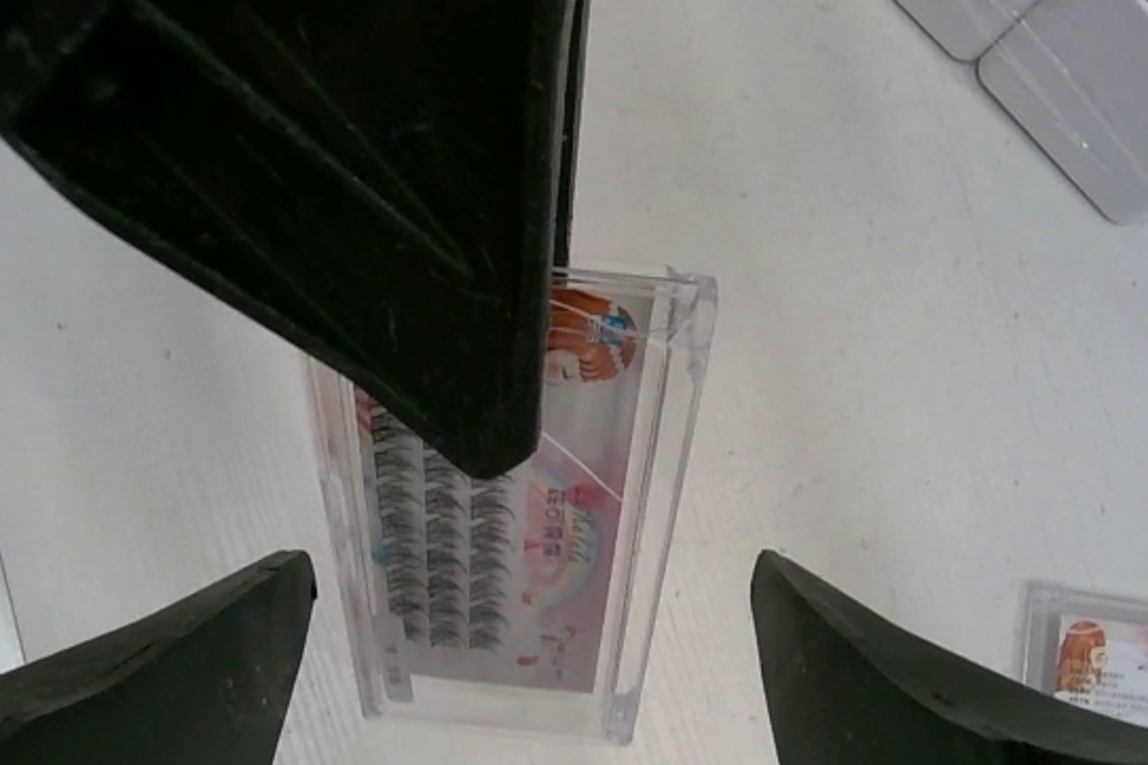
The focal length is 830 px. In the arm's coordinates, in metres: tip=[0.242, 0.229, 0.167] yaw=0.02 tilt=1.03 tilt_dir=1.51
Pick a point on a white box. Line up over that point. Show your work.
White box: pixel (1121, 70)
Spot straight below the gripper: (523, 577)
Offset right in the image ≈ 0.213 m
Offset up in the image ≈ 0.178 m
Image right, in the arm's axes = (cos(yaw), sin(yaw)) = (cos(0.02), sin(0.02)) = (1.000, 0.020)
Image up, in the arm's axes = (-sin(yaw), cos(yaw)) = (-0.020, 1.000)
Move = offset right × image right + offset up × image up = 0.213 × (1.000, 0.020) + 0.178 × (-0.020, 1.000) = (0.209, 0.182) m
Goal = tip + move = (0.242, 0.229) + (0.209, 0.182) = (0.451, 0.411) m
Distance to move = √(0.209² + 0.182²) = 0.277 m
Lined up to begin with (within 0.02 m)? 0.277 ≥ 0.02, so no
